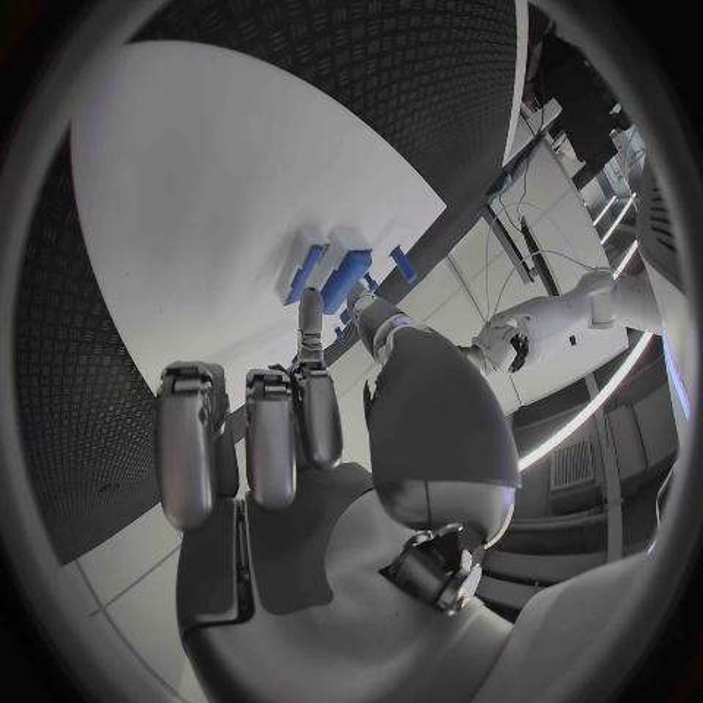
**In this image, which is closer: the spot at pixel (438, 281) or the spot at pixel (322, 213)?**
The spot at pixel (322, 213) is closer.

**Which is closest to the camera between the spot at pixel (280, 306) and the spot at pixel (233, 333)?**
The spot at pixel (233, 333) is in front.

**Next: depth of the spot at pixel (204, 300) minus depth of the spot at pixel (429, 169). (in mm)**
My estimate is -58 mm.

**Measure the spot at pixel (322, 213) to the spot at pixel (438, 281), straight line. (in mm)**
Looks like 1413 mm.

